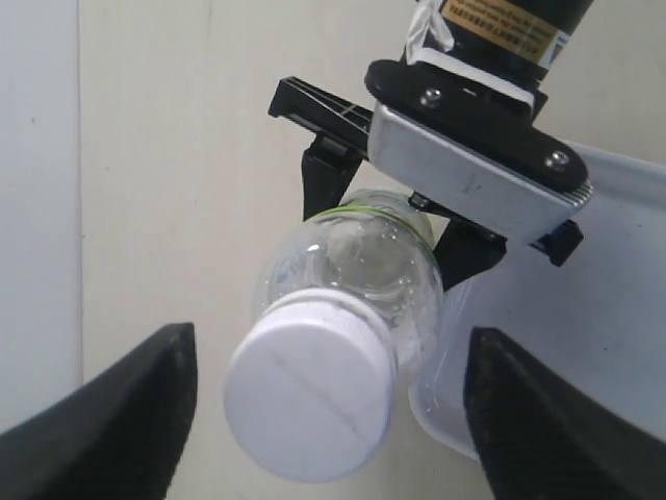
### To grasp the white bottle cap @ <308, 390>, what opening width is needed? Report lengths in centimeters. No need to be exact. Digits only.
3

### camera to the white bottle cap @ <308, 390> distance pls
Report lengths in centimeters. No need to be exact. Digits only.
10

